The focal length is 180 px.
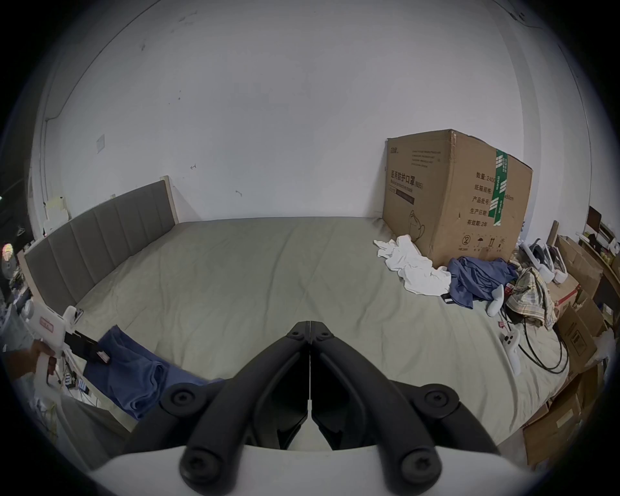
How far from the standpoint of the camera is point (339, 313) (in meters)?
0.446

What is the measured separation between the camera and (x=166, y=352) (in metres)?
0.307

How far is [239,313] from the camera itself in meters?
0.444

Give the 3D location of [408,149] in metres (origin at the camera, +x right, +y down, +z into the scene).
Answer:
(0.439, -0.442, 0.661)

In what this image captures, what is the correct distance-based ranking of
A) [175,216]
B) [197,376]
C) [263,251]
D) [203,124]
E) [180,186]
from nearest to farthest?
[197,376] < [263,251] < [203,124] < [180,186] < [175,216]

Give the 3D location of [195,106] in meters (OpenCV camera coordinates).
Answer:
(-0.757, -0.941, 0.817)

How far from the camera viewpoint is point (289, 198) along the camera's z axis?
3.658 ft

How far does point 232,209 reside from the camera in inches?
45.93

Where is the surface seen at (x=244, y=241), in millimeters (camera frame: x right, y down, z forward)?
(-309, -33, 832)

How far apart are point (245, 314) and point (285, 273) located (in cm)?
20.1

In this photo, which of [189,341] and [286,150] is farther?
[286,150]

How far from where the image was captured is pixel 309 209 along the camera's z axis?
1.142m

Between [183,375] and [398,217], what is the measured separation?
1014mm

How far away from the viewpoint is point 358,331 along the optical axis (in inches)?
15.46

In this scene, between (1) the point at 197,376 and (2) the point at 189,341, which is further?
(2) the point at 189,341

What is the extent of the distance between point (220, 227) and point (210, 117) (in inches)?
28.99

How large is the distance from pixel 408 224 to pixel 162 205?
1.533 meters

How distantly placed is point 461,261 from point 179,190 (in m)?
1.700

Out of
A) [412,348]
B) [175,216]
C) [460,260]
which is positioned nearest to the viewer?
[412,348]

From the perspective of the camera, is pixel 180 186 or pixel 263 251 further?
pixel 180 186

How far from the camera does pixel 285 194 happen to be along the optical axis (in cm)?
110.3

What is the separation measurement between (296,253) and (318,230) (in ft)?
0.823

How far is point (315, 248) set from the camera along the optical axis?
75.6cm
